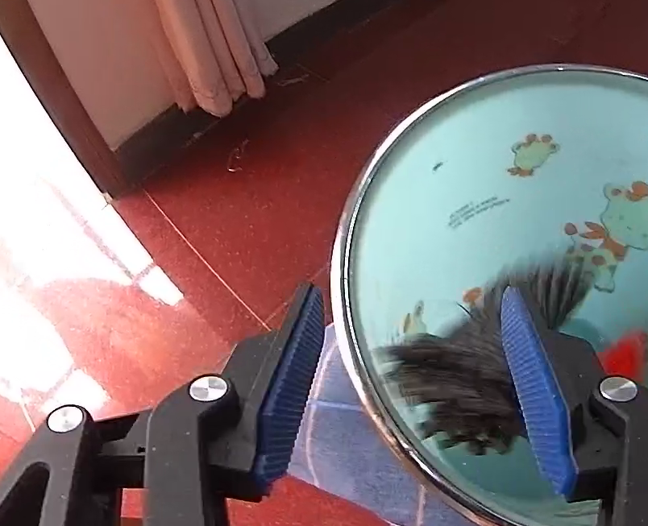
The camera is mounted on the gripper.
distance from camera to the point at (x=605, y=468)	64 millimetres.
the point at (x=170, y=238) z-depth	997 millimetres.
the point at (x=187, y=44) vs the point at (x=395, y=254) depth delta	599 millimetres.
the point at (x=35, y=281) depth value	1014 millimetres.
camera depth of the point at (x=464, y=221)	284 millimetres.
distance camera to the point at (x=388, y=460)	353 millimetres.
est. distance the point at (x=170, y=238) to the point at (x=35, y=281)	368 millimetres.
